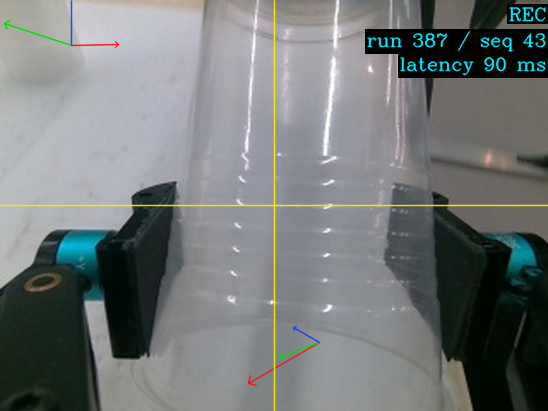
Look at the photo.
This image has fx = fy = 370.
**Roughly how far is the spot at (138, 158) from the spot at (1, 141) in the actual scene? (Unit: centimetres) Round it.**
11 centimeters.

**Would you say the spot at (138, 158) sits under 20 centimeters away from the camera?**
No.

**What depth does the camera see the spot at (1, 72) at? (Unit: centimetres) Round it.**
35 centimeters.

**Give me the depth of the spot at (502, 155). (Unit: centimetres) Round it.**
140 centimeters.

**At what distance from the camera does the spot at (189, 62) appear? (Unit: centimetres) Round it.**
39 centimeters.

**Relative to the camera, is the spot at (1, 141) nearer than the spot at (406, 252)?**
No.

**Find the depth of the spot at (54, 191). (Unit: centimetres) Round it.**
26 centimeters.

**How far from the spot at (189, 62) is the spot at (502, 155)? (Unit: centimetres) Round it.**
137 centimeters.

